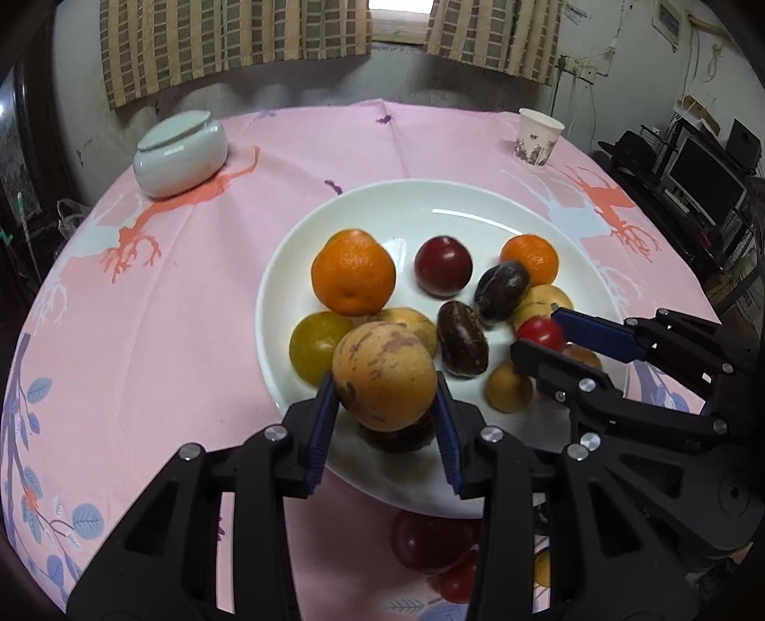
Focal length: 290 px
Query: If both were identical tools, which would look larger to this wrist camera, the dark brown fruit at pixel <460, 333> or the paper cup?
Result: the dark brown fruit
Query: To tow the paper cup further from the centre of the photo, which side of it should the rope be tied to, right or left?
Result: right
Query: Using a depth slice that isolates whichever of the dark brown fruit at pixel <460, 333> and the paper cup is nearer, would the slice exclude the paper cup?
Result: yes
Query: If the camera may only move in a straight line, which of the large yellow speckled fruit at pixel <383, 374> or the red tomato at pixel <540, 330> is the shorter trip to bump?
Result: the large yellow speckled fruit
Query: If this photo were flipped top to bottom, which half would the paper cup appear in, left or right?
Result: right
